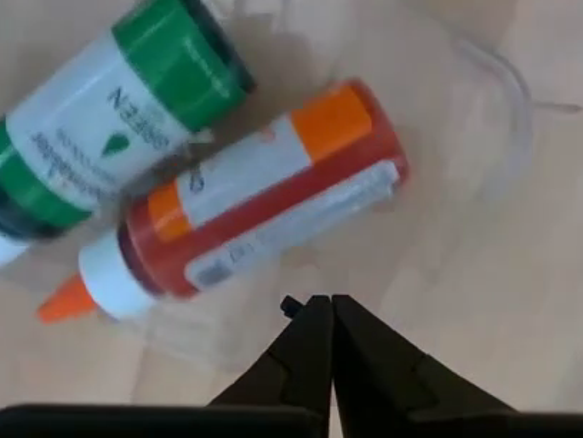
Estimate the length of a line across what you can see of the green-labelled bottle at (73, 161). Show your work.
Actual size: about 3.3 cm
Edge pixels: (23, 100), (105, 199)
Size in the image = sqrt((105 - 23)^2 + (199 - 100)^2) = 129 px
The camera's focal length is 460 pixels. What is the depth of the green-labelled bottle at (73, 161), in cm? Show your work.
Depth = focal length * actual size / size in the image = 460 * 3.3 / 129 = 11.8 cm
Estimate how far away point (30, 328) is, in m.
0.18
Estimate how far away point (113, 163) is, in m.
0.12
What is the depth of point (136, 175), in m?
0.13
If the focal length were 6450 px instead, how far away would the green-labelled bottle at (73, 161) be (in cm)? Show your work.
Depth = focal length * actual size / size in the image = 6450 * 3.3 / 129 = 165.0 cm
